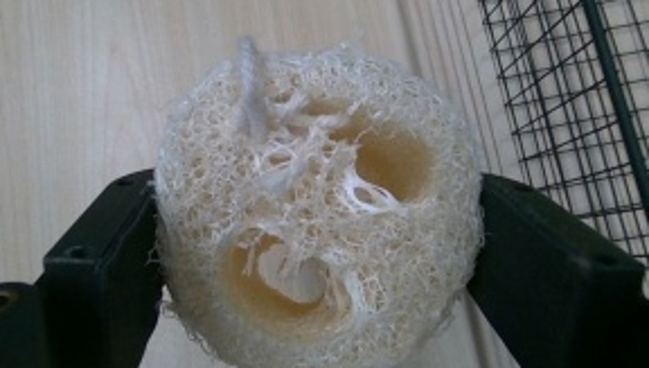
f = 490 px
depth of the loofah at (321,269)
(Unit: m) Roughly is fine. Just the number.

0.08

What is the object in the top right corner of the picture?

A dark wire mesh basket

How much distance lies between the spot at (483,86) and the loofah at (321,269), point to point, in m? Roughly is fine. Just the number.

0.18

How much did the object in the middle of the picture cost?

The photo doesn't show a price, so I can't tell what it cost.

What's the range from the camera to the spot at (537,73), in m? Roughly is fine. Just the number.

0.23

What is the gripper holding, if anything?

It is holding a pale, fibrous loofah between its two black fingers.

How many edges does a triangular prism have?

Nine edges

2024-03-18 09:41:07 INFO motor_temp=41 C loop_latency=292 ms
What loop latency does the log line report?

The log line reports a loop latency of 292 ms.

